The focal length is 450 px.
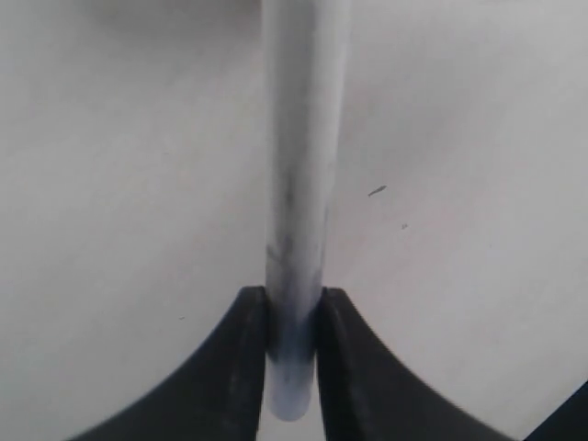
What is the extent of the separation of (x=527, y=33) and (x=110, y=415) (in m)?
0.39

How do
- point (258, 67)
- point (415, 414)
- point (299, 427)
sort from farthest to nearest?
point (299, 427)
point (258, 67)
point (415, 414)

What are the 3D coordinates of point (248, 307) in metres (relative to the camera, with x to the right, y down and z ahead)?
(-0.010, 0.024, 0.102)

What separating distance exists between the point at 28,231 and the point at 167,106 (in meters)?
0.13

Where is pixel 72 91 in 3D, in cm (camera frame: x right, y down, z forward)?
(-14.4, -7.1, 29.8)

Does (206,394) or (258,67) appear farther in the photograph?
(258,67)

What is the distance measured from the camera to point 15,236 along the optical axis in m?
0.31

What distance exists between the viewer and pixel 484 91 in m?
0.31

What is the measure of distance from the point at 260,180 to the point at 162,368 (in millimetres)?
151

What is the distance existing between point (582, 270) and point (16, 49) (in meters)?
0.41

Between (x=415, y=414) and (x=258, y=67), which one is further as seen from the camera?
(x=258, y=67)

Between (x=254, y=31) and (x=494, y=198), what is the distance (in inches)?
7.90

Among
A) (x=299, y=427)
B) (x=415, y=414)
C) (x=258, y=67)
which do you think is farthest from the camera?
(x=299, y=427)

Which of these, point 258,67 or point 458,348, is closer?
point 258,67

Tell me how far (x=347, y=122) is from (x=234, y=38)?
0.306 ft

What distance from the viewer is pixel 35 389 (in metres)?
0.32

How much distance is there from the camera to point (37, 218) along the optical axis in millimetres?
307

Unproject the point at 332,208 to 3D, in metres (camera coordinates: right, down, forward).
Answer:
(0.028, 0.006, 0.315)

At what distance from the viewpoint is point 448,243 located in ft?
1.06

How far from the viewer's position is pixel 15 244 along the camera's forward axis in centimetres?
30.8

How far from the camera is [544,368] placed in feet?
1.10

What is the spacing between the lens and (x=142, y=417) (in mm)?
63

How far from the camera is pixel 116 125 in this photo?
0.30 metres
